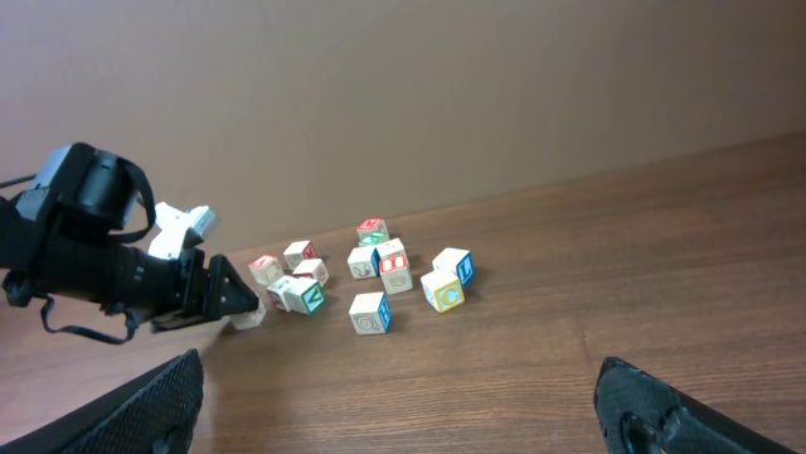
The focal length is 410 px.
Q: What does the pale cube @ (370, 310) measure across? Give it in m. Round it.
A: 0.04 m
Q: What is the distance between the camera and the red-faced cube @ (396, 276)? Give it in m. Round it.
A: 0.45 m
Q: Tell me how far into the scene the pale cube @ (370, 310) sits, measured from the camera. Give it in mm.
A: 393 mm
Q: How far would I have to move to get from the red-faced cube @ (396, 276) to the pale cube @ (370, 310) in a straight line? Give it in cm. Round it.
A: 7 cm
